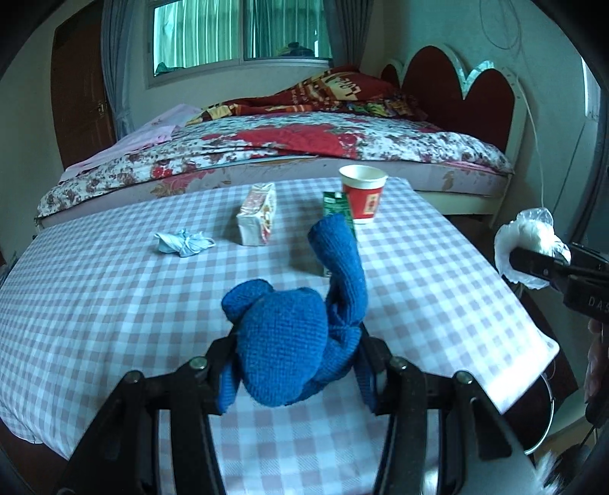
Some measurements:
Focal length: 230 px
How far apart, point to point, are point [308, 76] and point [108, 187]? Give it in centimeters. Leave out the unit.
177.3

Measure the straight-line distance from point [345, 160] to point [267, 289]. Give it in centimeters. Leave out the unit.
54.9

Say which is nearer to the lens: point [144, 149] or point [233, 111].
point [144, 149]

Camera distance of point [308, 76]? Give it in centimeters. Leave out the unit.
148.5

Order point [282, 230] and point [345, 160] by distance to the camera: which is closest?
point [282, 230]

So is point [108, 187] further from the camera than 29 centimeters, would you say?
yes

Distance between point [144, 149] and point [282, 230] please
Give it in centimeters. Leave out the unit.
65.2

